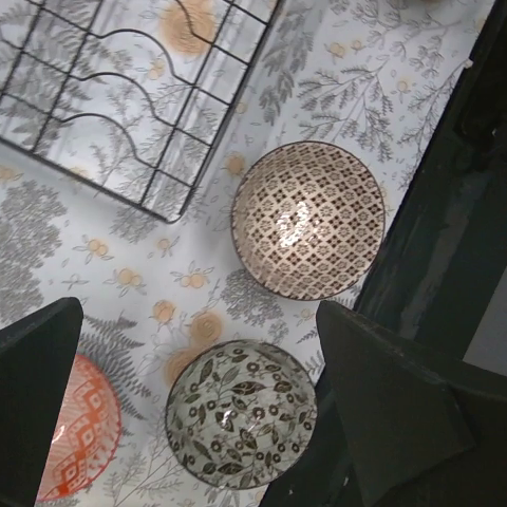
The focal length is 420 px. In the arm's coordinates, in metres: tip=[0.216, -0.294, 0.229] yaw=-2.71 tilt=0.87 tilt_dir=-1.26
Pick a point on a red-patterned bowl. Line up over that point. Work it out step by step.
Red-patterned bowl: pixel (87, 433)
Where the gripper would land: (169, 273)
Offset right in the picture ≈ -0.068 m
Offset up in the picture ≈ -0.128 m
Picture right, in the arm's axes = (cos(yaw), sin(yaw)) = (cos(-2.71), sin(-2.71)) = (-0.908, -0.418)
Picture up, in the arm's axes = (-sin(yaw), cos(yaw)) = (0.418, -0.908)
Move = offset right * picture right + offset up * picture up = -0.068 * (-0.908, -0.418) + (-0.128) * (0.418, -0.908) = (0.008, 0.145) m
Target = tip + move = (0.216, -0.294) + (0.008, 0.145) = (0.224, -0.149) m
Distance to move = sqrt(0.008^2 + 0.145^2) = 0.145 m
Lined up before moving (within 0.02 m)? 0.145 >= 0.02, so no
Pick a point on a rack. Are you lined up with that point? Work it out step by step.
Rack: pixel (117, 92)
Where the gripper would land: (169, 273)
Offset right in the picture ≈ -0.042 m
Offset up in the picture ≈ 0.150 m
Picture right, in the arm's axes = (cos(yaw), sin(yaw)) = (cos(-2.71), sin(-2.71)) = (-0.908, -0.418)
Picture up, in the arm's axes = (-sin(yaw), cos(yaw)) = (0.418, -0.908)
Move = offset right * picture right + offset up * picture up = -0.042 * (-0.908, -0.418) + 0.150 * (0.418, -0.908) = (0.101, -0.119) m
Target = tip + move = (0.216, -0.294) + (0.101, -0.119) = (0.317, -0.413) m
Distance to move = sqrt(0.101^2 + (-0.119)^2) = 0.156 m
Lined up (within 0.02 m)? 0.156 >= 0.02, so no
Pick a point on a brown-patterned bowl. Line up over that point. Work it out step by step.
Brown-patterned bowl: pixel (242, 404)
Where the gripper would land: (169, 273)
Offset right in the picture ≈ 0.061 m
Offset up in the picture ≈ -0.109 m
Picture right, in the arm's axes = (cos(yaw), sin(yaw)) = (cos(-2.71), sin(-2.71)) = (-0.908, -0.418)
Picture up, in the arm's axes = (-sin(yaw), cos(yaw)) = (0.418, -0.908)
Move = offset right * picture right + offset up * picture up = 0.061 * (-0.908, -0.418) + (-0.109) * (0.418, -0.908) = (-0.101, 0.073) m
Target = tip + move = (0.216, -0.294) + (-0.101, 0.073) = (0.115, -0.221) m
Distance to move = sqrt((-0.101)^2 + 0.073^2) = 0.125 m
Lined up before moving (within 0.02 m)? 0.125 >= 0.02, so no
